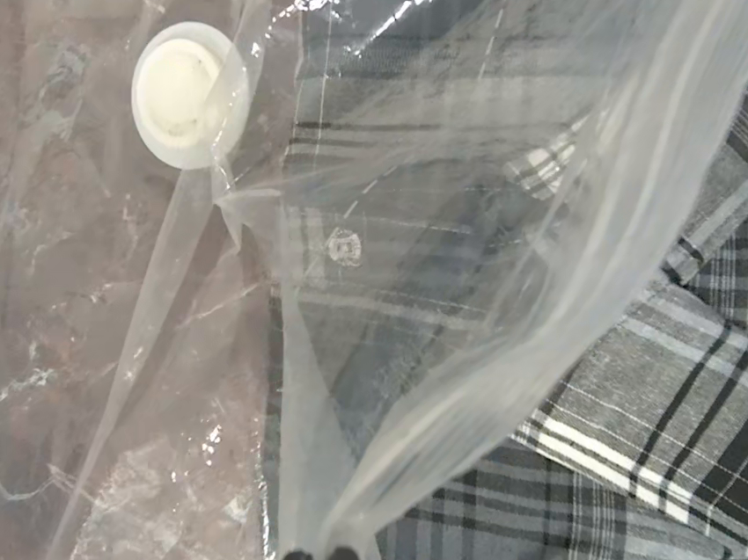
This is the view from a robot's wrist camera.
Verify: width of the round white valve > 1 inch? Return a boolean. Answer: True
